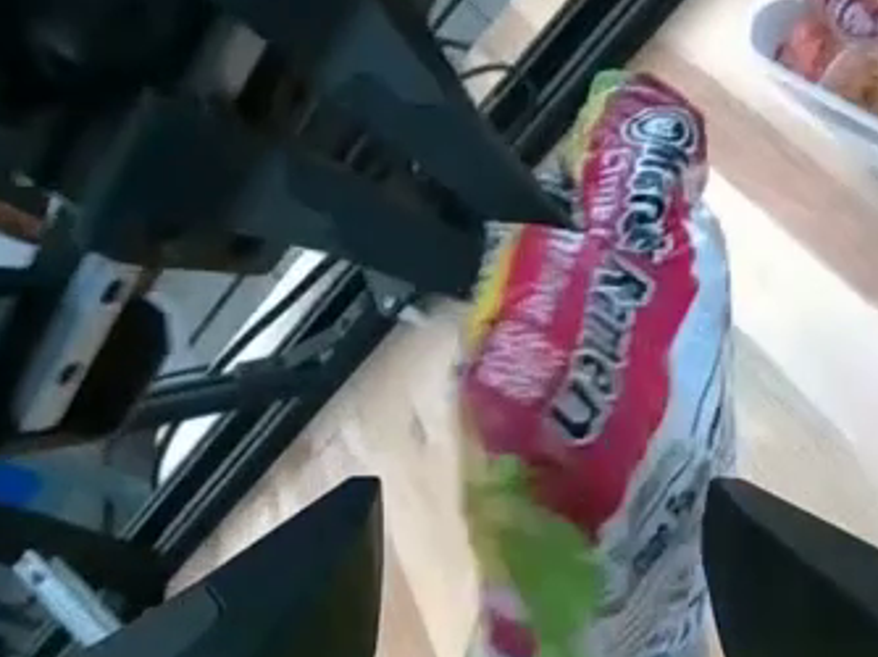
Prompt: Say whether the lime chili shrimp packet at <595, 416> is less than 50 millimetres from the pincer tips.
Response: yep

